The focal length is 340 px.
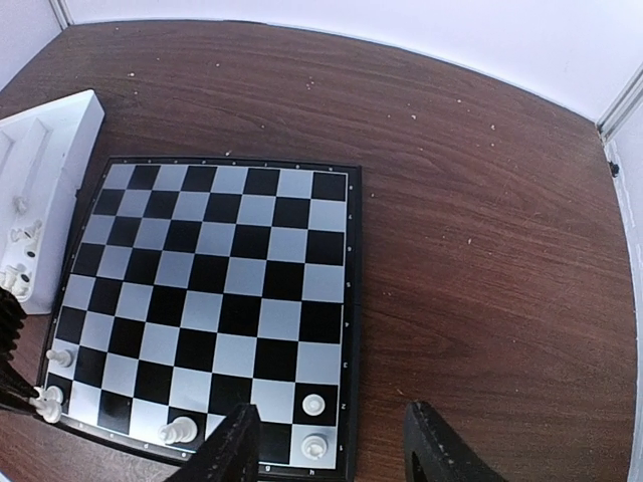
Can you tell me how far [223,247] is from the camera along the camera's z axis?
0.28 metres

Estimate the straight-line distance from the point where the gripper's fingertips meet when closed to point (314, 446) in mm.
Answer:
153

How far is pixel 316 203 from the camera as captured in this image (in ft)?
1.00

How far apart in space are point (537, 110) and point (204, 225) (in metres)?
0.49

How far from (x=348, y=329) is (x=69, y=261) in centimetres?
26.7

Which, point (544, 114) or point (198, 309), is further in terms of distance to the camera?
point (544, 114)

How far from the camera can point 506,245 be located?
317mm

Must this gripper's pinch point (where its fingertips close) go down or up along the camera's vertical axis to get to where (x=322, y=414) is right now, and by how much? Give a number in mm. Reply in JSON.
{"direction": "down", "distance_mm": 73}

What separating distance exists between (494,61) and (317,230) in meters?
0.44

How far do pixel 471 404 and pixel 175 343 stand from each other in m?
0.25

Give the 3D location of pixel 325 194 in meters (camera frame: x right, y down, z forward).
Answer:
(-0.001, -0.040, 0.311)

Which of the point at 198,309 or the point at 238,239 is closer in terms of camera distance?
the point at 198,309

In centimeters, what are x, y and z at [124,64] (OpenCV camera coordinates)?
(-32.3, -27.6, 42.9)

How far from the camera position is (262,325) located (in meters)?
0.25

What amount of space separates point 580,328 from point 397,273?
211 millimetres

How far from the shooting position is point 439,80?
43.6 centimetres

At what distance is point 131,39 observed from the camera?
466mm

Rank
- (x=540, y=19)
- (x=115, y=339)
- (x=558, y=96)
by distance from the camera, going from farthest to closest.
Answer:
1. (x=558, y=96)
2. (x=540, y=19)
3. (x=115, y=339)

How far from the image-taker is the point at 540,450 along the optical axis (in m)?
0.22

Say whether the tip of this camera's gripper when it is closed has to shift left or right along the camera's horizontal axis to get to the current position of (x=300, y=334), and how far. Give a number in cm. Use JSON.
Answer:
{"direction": "left", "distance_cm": 2.1}

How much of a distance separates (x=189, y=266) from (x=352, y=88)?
296 millimetres

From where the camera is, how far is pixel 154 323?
245 mm

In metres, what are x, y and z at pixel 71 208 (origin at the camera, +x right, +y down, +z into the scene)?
(-0.278, -0.033, 0.300)

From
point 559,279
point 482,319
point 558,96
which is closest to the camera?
point 482,319

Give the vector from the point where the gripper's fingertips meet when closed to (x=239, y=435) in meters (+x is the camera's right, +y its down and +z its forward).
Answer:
(-0.023, -0.005, -0.018)

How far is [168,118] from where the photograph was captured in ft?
1.22
